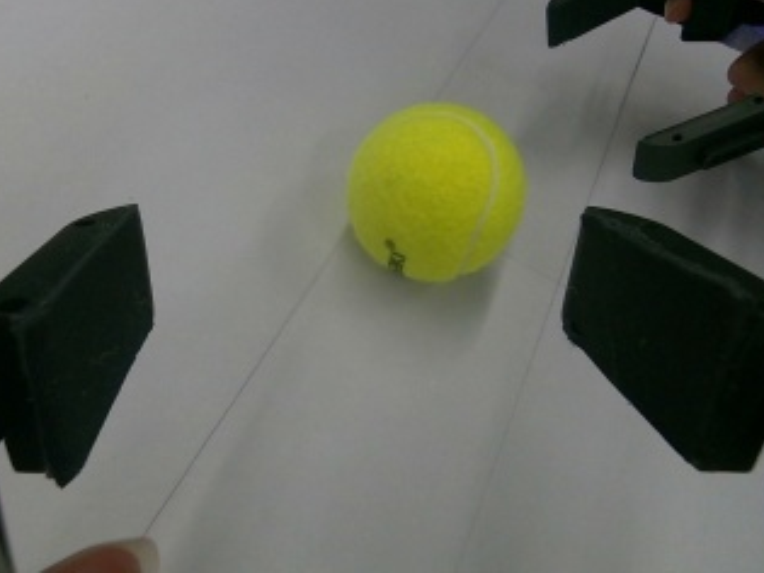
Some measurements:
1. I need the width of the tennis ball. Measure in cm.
6.3
